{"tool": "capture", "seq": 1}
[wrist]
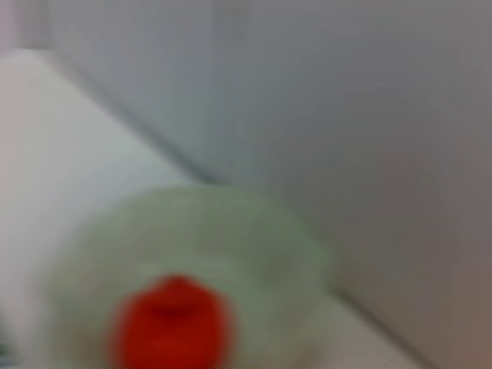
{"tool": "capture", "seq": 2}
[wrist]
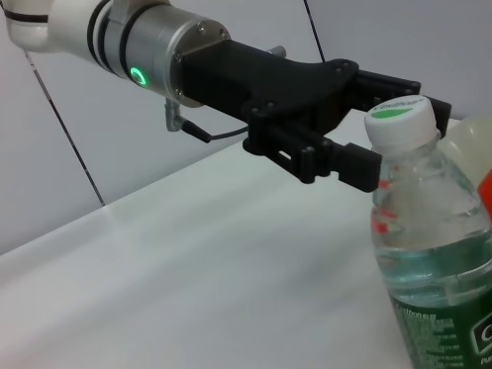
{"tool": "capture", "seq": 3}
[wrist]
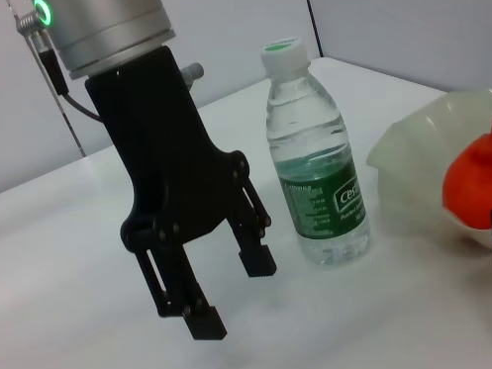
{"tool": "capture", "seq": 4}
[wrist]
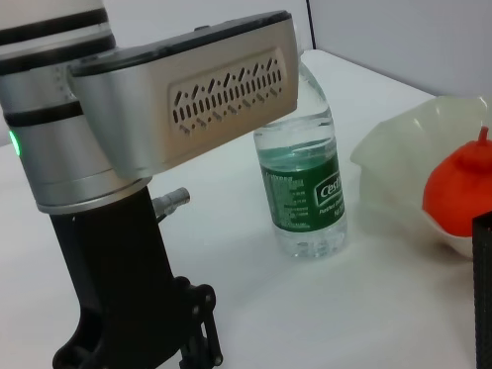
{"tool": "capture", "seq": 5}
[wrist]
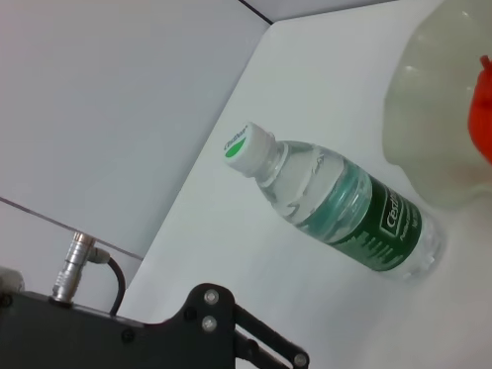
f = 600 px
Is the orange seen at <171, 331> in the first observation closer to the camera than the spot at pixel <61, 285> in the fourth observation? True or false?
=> true
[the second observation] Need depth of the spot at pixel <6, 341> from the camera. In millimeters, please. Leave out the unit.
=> 602
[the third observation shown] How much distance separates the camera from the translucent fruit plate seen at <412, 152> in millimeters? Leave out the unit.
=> 519
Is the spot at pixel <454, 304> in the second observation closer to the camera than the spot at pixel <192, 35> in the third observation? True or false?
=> true
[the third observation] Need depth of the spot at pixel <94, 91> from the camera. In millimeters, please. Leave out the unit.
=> 310
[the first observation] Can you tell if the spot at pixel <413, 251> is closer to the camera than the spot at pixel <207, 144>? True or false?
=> true
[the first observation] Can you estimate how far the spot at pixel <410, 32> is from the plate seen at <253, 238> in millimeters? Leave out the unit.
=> 216
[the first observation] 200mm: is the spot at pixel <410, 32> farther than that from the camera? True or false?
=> true
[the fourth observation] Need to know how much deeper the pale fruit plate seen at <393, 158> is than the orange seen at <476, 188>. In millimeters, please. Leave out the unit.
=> 88
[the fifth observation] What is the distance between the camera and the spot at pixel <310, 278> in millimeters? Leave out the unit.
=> 548
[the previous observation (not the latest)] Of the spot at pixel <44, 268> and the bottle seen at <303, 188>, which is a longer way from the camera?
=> spot at pixel <44, 268>
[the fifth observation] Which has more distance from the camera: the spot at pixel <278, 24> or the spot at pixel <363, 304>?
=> spot at pixel <278, 24>
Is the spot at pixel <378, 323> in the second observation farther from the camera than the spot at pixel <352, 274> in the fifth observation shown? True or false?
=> false
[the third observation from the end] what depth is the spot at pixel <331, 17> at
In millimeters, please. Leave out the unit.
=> 877
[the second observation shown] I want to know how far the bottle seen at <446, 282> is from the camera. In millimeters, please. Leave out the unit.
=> 297
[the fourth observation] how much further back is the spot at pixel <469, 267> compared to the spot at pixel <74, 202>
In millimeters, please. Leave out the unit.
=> 167
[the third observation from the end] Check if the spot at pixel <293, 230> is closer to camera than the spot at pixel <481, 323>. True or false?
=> false
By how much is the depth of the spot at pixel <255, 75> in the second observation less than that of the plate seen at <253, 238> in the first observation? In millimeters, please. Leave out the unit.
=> 142
